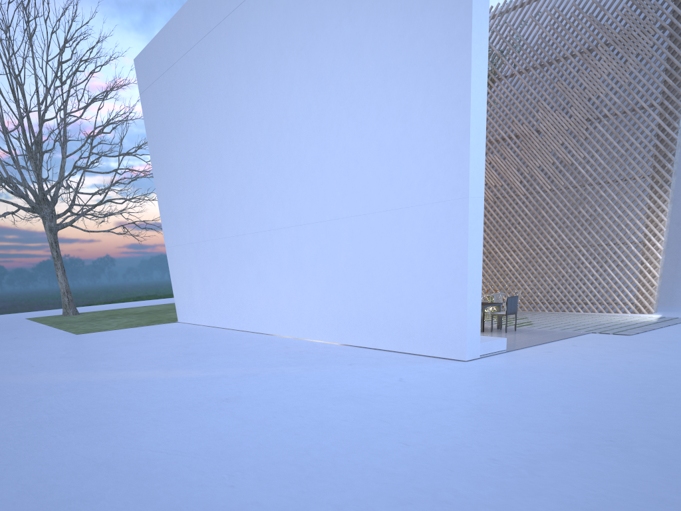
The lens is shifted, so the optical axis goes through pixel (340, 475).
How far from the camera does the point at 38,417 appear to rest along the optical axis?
13.8 feet

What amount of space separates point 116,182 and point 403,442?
1458 cm

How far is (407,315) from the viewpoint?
5.61 meters

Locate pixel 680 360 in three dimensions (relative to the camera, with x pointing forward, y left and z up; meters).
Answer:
(4.57, -2.83, 0.96)

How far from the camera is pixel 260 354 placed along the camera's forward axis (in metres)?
6.36

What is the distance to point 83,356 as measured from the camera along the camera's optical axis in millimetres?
7264

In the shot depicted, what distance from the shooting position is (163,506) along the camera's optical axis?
2.47m

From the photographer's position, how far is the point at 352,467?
2761 mm

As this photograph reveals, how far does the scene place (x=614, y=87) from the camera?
6.93 metres

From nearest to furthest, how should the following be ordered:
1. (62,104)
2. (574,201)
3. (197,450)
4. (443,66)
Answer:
(197,450) → (443,66) → (574,201) → (62,104)

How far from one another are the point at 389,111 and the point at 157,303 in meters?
14.8

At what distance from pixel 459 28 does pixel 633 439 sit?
3654 millimetres

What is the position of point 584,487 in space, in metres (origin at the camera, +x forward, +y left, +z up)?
(2.35, -1.05, -0.05)

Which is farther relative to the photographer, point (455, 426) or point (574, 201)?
point (574, 201)

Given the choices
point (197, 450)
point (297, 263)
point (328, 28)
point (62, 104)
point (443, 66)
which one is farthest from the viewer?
point (62, 104)

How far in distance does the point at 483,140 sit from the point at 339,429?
3.01 m

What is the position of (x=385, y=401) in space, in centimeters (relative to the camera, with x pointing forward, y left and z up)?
(396, -32, 54)

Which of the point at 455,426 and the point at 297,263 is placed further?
the point at 297,263

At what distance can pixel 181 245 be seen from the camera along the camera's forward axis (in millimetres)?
9845

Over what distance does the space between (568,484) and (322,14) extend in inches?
224

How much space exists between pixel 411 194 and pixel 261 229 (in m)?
3.00

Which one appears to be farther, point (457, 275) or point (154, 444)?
point (457, 275)

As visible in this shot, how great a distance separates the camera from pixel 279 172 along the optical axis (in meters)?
6.77
